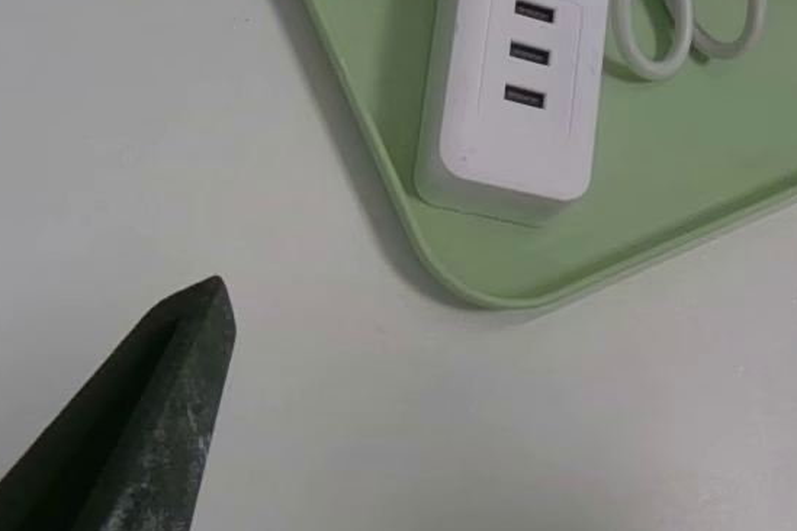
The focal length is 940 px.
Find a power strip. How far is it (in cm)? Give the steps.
Position in the image: (521, 13)
Endpoints: (438, 11), (604, 31)
Size in pixels = √((604 − 438)² + (31 − 11)²) = 167 px
Physical size ≈ 5.1 cm
Distance = focal length × physical size / size in pixels = 940 × 5.1 / 167 = 28.7 cm
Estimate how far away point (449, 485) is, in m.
0.292
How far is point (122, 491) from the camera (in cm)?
8.6
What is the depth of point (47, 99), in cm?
26.8
